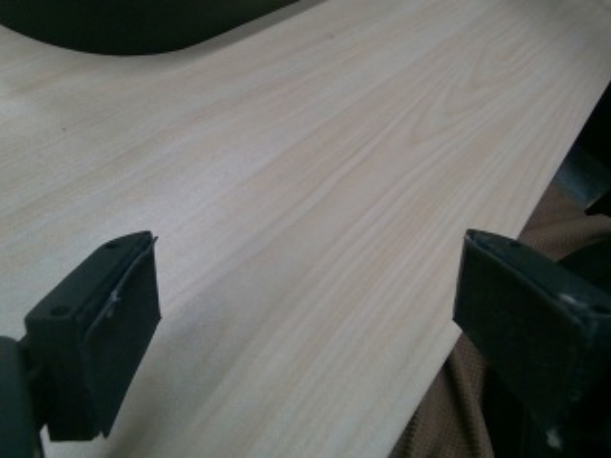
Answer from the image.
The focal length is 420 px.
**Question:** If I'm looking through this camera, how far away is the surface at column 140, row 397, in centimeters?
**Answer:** About 12cm

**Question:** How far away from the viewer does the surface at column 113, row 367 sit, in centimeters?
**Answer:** About 7cm

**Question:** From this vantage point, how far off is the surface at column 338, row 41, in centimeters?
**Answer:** About 25cm

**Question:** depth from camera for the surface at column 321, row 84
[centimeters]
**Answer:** About 22cm

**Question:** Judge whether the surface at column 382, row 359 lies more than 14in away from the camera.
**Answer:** No

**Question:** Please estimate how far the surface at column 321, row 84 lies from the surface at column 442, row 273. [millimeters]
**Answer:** About 114mm

